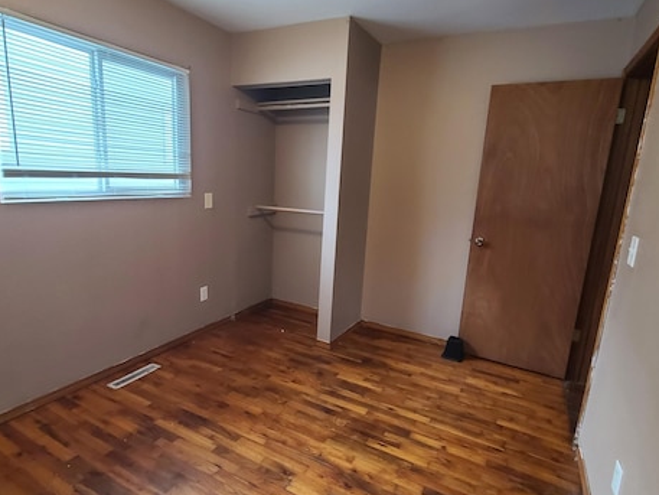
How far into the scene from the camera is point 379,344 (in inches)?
126

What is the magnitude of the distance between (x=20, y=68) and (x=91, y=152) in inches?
20.1

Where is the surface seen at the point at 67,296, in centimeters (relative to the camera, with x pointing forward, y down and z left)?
(218, 30, 158)

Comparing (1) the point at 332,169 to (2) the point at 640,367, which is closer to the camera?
(2) the point at 640,367

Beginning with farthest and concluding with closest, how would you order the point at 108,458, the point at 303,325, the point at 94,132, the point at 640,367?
the point at 303,325 → the point at 94,132 → the point at 108,458 → the point at 640,367

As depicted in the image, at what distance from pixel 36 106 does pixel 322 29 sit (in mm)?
1891

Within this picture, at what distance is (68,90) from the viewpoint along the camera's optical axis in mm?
2058

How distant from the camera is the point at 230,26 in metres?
2.94

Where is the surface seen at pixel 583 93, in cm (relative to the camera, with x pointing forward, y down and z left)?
(252, -103, -169)

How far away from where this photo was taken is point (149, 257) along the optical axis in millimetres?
2656

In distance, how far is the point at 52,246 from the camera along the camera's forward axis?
6.82 feet

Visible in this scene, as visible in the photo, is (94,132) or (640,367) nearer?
(640,367)

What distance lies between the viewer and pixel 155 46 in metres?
2.49

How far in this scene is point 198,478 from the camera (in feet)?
5.52

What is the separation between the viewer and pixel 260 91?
3.42m

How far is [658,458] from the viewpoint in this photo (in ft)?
3.65

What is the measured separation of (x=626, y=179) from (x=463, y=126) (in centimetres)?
114

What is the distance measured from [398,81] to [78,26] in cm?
226

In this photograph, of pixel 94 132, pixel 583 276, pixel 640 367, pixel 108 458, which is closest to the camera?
pixel 640 367

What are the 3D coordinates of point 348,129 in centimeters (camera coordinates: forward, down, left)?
(282, -89, -13)

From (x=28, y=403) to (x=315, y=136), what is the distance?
9.59 ft

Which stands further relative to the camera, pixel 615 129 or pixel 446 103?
pixel 446 103

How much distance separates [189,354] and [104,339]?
2.01ft
